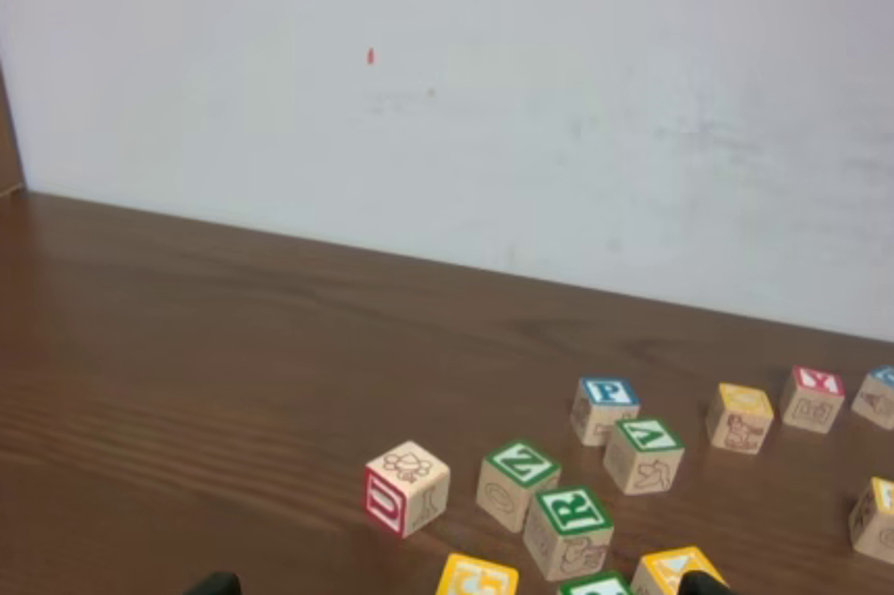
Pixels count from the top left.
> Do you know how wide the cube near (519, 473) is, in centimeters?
2.9
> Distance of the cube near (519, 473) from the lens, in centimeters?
33.1
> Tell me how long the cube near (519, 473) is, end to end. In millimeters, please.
41
